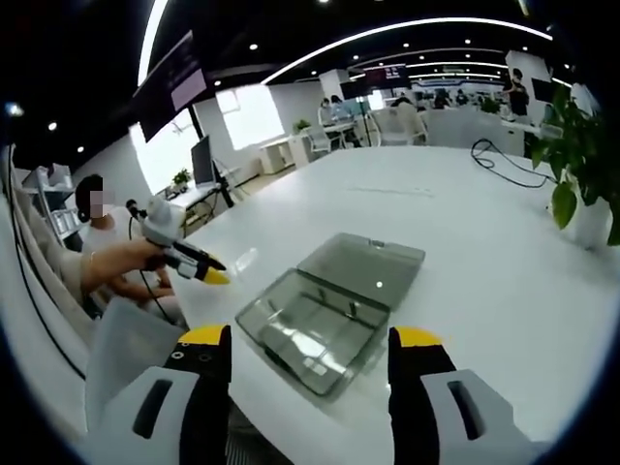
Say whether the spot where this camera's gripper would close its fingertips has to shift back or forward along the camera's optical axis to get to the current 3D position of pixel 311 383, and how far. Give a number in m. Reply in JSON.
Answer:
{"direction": "forward", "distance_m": 0.062}

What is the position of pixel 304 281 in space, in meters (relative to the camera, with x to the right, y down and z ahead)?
(-0.009, 0.066, 0.300)

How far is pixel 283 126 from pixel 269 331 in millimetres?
5856

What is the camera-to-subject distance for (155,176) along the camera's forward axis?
3.447 m

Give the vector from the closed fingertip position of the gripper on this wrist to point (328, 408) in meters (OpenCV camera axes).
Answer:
(0.015, 0.116, 0.031)

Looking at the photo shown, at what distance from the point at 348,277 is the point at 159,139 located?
509.0 cm

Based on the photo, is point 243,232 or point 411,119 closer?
point 243,232

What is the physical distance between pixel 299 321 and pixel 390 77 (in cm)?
293.5

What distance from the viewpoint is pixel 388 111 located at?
1.721 metres

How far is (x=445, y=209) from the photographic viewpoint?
381mm

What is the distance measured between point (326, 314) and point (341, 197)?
0.393 meters

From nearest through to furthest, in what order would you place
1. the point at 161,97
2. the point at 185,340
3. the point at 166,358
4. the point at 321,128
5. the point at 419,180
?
the point at 185,340 → the point at 166,358 → the point at 419,180 → the point at 161,97 → the point at 321,128

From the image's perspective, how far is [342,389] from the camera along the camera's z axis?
17.2cm

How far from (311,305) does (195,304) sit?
254 millimetres

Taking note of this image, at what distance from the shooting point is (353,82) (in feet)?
9.411

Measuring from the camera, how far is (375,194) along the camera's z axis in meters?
0.538

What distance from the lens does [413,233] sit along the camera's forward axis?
0.351 m

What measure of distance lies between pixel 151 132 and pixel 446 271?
1338mm

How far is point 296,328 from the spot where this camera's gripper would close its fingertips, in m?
0.149

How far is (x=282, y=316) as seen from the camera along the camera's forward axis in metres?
0.285

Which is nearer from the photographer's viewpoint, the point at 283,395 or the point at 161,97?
the point at 283,395

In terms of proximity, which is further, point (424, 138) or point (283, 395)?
point (424, 138)

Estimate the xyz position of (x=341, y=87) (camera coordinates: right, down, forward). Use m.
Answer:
(0.580, -2.805, 3.078)

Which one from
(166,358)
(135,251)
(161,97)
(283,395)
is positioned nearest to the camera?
(283,395)

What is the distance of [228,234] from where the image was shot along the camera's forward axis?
60.1cm

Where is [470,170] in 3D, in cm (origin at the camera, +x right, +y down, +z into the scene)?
(53.4, -22.1, 50.5)

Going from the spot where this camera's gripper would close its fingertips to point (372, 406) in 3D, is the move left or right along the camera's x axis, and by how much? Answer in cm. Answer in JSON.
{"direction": "right", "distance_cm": 5.8}
